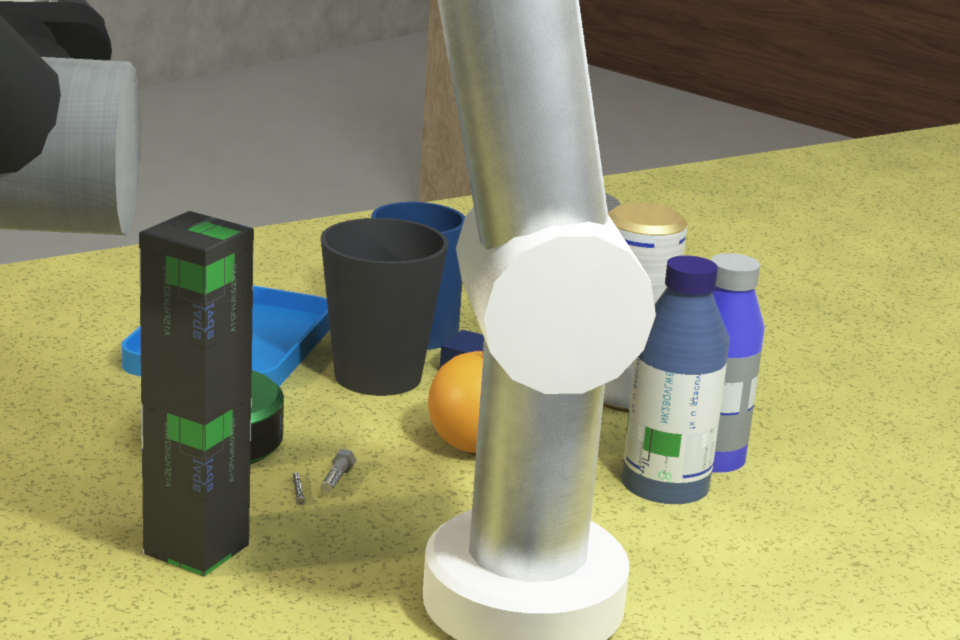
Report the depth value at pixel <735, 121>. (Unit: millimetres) 4220 mm
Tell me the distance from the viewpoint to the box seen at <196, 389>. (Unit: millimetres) 892 mm
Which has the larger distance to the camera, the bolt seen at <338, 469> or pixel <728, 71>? Pixel <728, 71>
